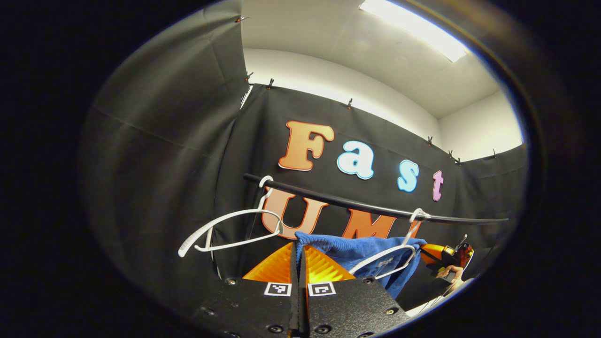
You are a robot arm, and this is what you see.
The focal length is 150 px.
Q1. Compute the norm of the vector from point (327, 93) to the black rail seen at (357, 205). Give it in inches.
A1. The black rail seen at (357, 205) lies at a distance from point (327, 93) of about 39.9 in.

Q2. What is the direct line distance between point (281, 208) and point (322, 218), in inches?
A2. The direct distance between point (281, 208) and point (322, 218) works out to 8.5 in.

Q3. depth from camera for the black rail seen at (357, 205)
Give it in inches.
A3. The depth of the black rail seen at (357, 205) is 10.2 in.

